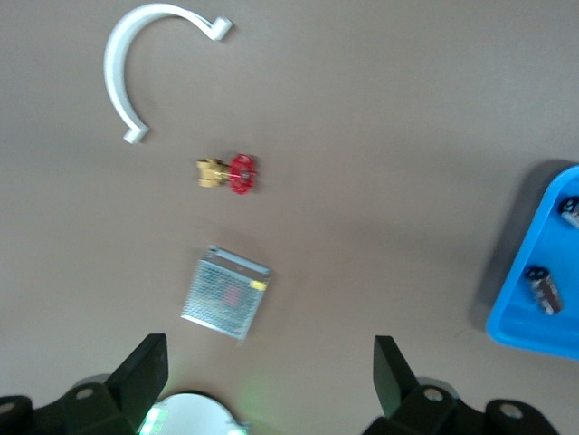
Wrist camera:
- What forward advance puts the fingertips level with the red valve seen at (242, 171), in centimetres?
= 29.6
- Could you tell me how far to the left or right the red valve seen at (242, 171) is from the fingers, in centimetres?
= left 5.5
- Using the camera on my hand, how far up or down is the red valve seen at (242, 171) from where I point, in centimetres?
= up 10.0
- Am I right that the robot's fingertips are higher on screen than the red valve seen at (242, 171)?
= no
